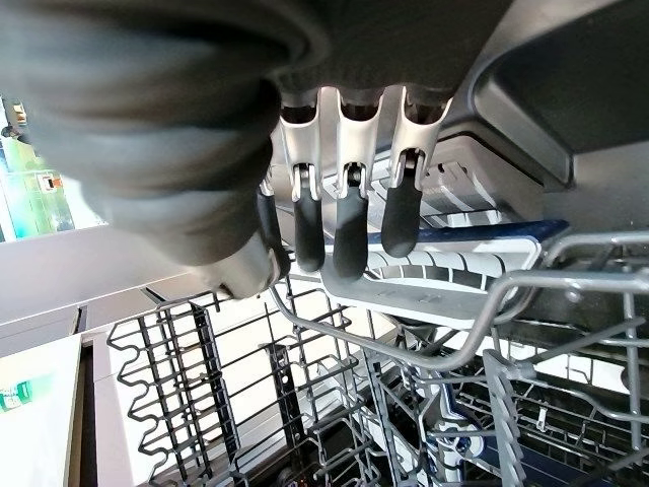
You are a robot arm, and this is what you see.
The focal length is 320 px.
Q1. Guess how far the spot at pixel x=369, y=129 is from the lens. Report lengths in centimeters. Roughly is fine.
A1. 11 centimeters

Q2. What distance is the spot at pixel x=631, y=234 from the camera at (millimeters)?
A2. 119 millimeters

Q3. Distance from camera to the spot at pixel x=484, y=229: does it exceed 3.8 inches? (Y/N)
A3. Y

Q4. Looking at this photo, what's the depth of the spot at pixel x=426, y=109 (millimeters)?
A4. 97 millimeters

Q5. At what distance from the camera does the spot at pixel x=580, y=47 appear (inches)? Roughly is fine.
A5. 4 inches

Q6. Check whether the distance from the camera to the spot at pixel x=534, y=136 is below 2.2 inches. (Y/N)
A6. N

